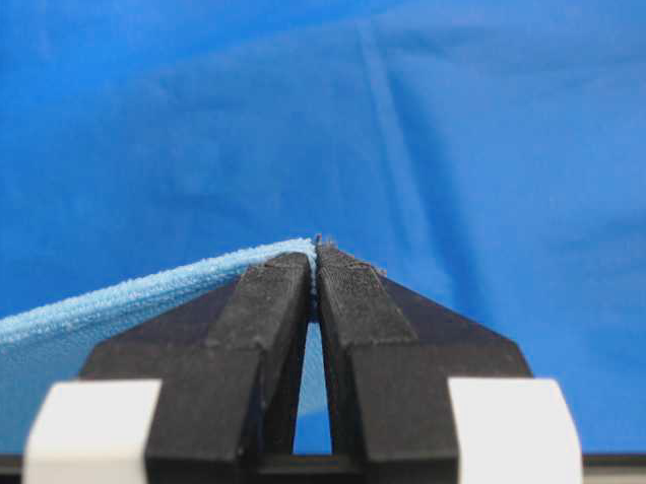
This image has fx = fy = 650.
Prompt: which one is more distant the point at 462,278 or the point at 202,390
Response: point at 462,278

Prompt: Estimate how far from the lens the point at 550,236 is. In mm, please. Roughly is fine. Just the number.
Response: 332

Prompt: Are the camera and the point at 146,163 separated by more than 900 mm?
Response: No

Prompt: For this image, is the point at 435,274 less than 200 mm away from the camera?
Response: No

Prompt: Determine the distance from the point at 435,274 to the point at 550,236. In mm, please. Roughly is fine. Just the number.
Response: 62

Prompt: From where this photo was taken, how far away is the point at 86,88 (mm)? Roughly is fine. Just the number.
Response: 385

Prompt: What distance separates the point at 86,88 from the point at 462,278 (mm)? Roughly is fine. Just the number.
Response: 246

